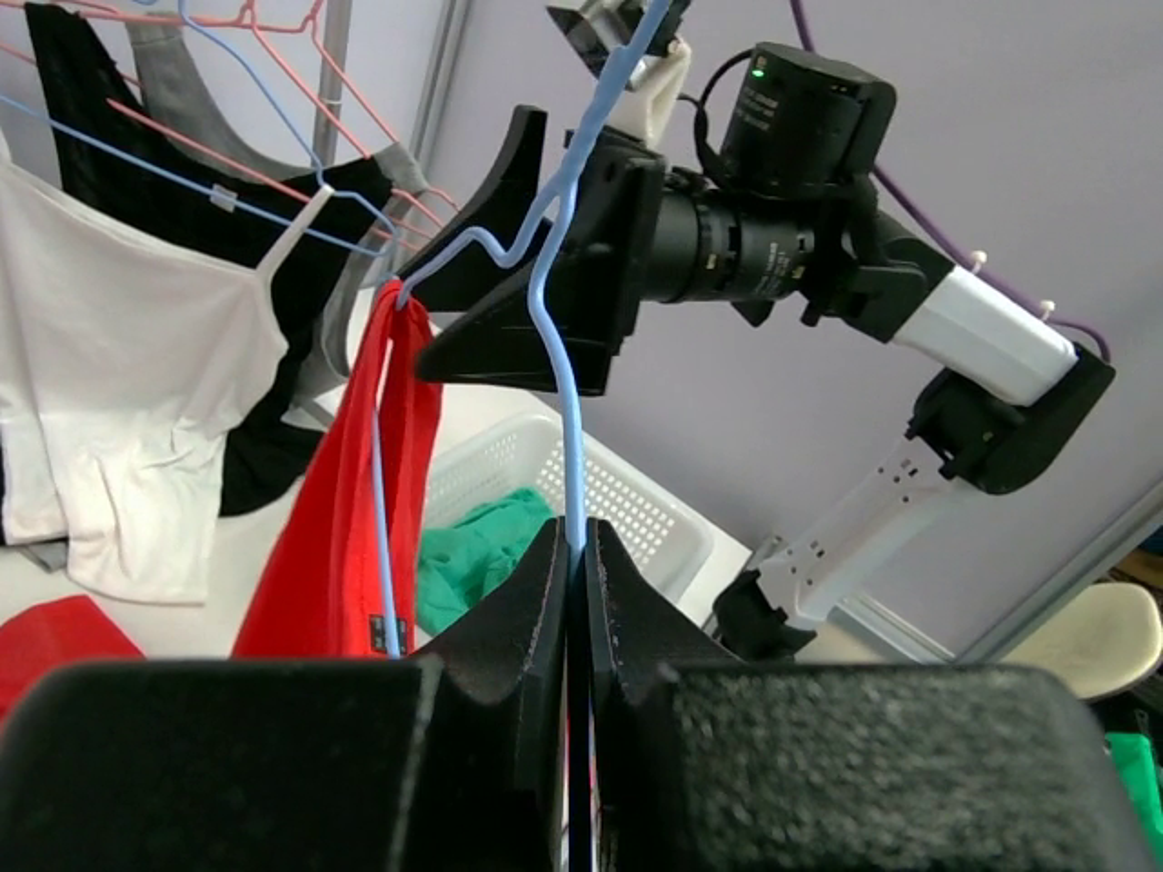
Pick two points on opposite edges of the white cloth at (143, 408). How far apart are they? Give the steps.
True size ≈ 30.3 cm
Opposite edges: (125, 597), (160, 239)
Apparent size = √((160 - 125)² + (597 - 239)²) = 360 px
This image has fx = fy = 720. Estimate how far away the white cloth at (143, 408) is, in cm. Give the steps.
Depth = focal length × true size / apparent size = 720 × 30.3 / 360 = 60.6 cm
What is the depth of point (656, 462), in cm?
106.0
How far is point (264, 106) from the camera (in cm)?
82.0
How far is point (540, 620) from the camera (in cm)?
9.0
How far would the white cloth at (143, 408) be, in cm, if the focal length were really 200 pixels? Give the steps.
Depth = focal length × true size / apparent size = 200 × 30.3 / 360 = 16.8 cm
